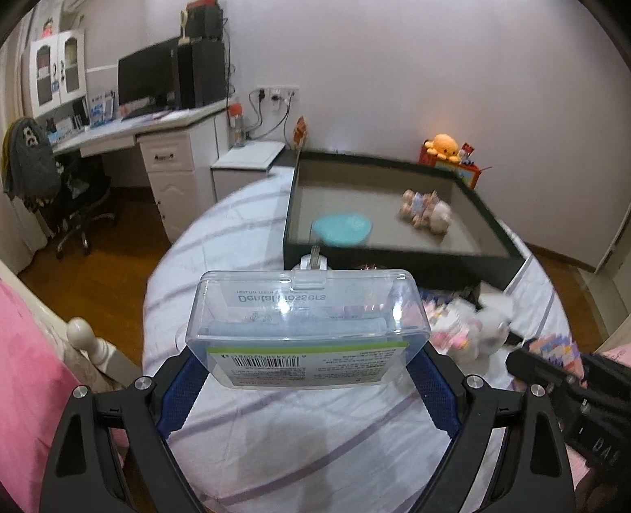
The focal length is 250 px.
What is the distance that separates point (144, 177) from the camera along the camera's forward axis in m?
1.620

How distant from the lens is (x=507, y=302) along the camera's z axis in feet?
0.706

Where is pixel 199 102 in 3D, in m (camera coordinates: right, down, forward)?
(-0.553, -0.749, 0.946)

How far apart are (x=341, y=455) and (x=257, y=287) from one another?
0.135m

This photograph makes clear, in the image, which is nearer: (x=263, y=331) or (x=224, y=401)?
(x=263, y=331)

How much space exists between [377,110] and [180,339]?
1.414 m

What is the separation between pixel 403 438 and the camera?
0.137m

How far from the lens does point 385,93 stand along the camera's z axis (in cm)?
111.6

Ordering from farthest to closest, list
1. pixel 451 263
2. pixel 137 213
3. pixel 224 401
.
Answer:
pixel 137 213, pixel 451 263, pixel 224 401

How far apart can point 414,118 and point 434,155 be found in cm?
27.6

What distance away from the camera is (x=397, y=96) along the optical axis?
43.91 inches

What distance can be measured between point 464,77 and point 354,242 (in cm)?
145.0

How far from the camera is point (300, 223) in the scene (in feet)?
1.031

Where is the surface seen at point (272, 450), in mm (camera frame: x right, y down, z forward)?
(-28, 129, 128)

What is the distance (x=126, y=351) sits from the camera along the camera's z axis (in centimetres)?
79.7

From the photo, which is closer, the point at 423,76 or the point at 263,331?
the point at 263,331

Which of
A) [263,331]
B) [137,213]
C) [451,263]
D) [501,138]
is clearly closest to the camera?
[263,331]

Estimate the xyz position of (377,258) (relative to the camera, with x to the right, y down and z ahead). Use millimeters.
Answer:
(55, 2, 217)

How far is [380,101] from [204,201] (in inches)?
42.32

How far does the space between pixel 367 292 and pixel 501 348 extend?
0.217m

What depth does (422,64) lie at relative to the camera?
95.6 centimetres

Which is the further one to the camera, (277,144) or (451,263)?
(277,144)

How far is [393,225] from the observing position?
13.00 inches
